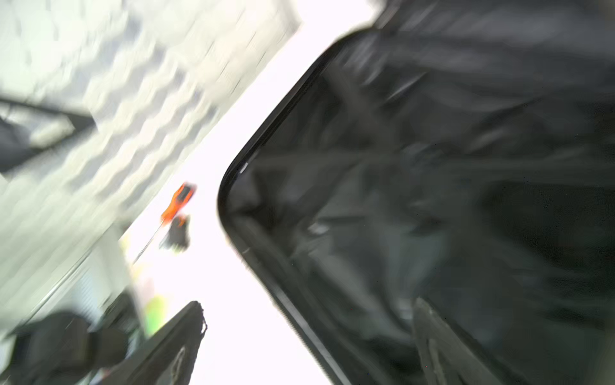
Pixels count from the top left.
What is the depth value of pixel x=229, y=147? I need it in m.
Looks like 0.498 metres.
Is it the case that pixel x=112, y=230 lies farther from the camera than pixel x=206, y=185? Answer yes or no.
yes
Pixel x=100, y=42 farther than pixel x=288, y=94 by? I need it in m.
About 0.104 metres further away.
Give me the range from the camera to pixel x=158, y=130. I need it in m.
It's roughly 0.548 metres from the lens.
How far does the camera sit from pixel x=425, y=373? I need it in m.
Maybe 0.085 metres.
